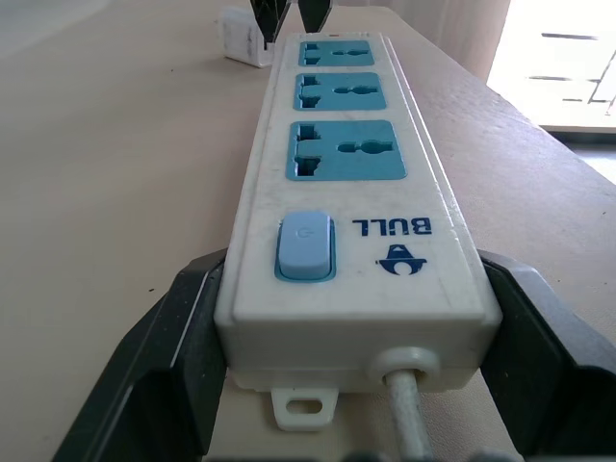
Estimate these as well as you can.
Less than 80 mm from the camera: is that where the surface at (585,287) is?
nope
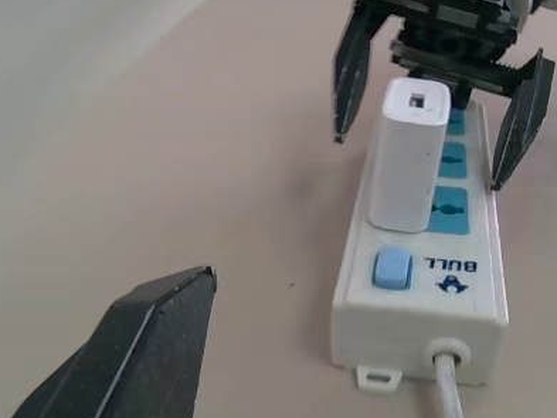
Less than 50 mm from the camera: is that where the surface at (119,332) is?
nope
